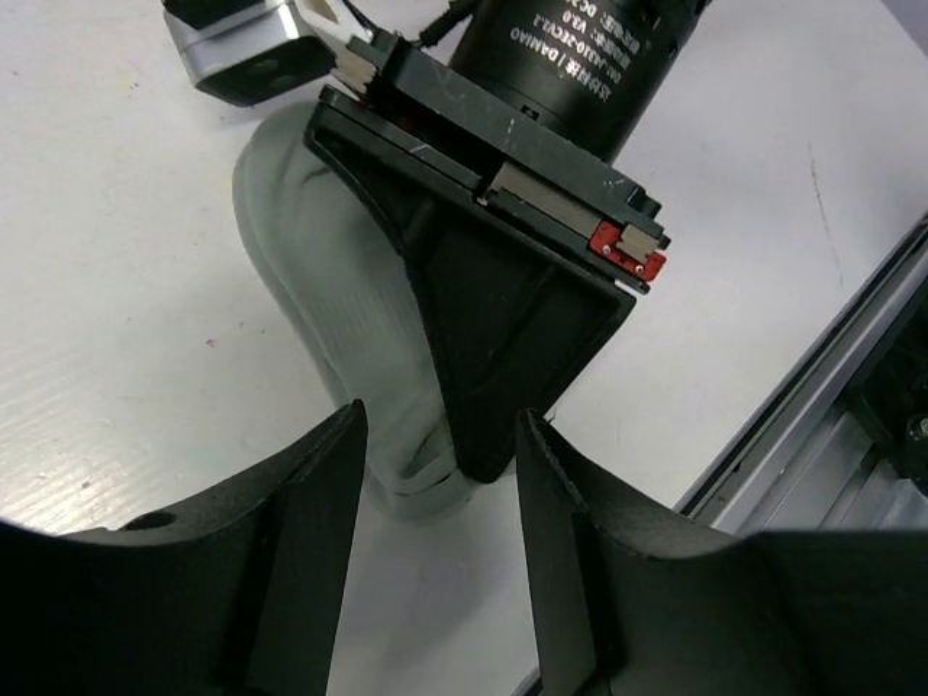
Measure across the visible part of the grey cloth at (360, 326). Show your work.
Actual size ≈ 16.4 cm
Edges: (259, 128), (452, 508)
Size in pixels = sqrt((452 - 259)^2 + (508 - 128)^2) = 426 px
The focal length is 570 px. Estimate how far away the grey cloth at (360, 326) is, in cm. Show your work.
Depth = focal length * actual size / size in pixels = 570 * 16.4 / 426 = 21.9 cm
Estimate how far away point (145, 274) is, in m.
0.191
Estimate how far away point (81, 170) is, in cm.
19.4
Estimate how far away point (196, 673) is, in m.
0.063
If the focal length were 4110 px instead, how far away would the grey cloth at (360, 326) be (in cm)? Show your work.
Depth = focal length * actual size / size in pixels = 4110 * 16.4 / 426 = 158.2 cm
